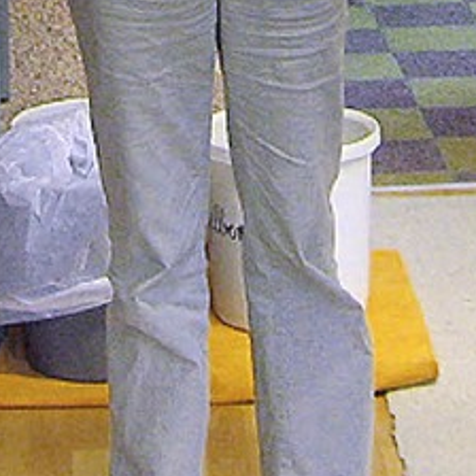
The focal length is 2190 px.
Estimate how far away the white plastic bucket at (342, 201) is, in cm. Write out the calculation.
Edge pixels: (222, 110), (223, 324)
True size ≈ 31.3 cm
Apparent size = sqrt((223 - 222)^2 + (324 - 110)^2) = 214 px
Distance from the camera = focal length * true size / apparent size = 2190 * 31.3 / 214 = 320.3 cm
